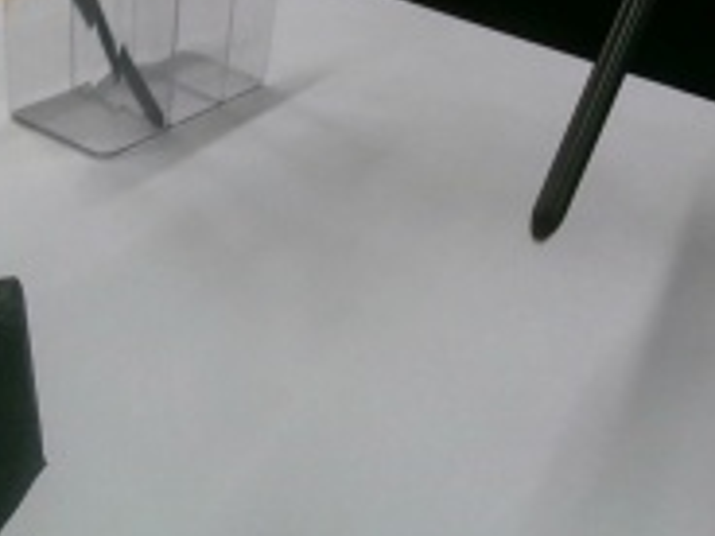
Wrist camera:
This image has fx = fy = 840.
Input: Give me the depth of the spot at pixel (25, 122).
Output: roughly 351 millimeters
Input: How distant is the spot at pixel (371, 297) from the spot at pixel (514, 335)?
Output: roughly 52 millimeters
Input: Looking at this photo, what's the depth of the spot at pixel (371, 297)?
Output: roughly 299 millimeters
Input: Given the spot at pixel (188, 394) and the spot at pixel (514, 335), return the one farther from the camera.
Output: the spot at pixel (514, 335)
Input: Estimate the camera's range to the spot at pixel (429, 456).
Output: roughly 242 millimeters
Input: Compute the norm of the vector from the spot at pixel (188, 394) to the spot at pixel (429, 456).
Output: roughly 71 millimeters
